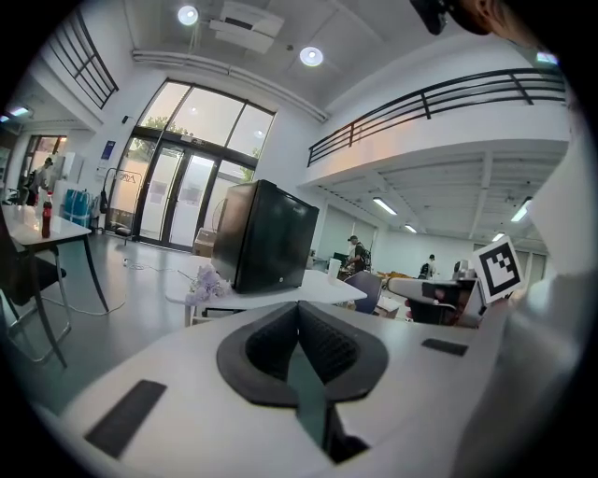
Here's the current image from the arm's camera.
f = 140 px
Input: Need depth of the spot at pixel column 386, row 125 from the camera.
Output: roughly 1.91 meters
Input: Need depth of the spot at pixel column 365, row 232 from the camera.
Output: roughly 5.89 meters
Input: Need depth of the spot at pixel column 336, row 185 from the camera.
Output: roughly 3.83 meters
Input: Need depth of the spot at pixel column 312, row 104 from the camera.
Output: roughly 3.42 meters
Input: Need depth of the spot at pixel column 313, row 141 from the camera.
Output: roughly 4.11 meters
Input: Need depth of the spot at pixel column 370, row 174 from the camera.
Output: roughly 2.45 meters
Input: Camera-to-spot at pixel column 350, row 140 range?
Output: roughly 2.58 meters
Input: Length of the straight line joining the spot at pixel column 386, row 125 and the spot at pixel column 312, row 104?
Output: roughly 2.80 meters
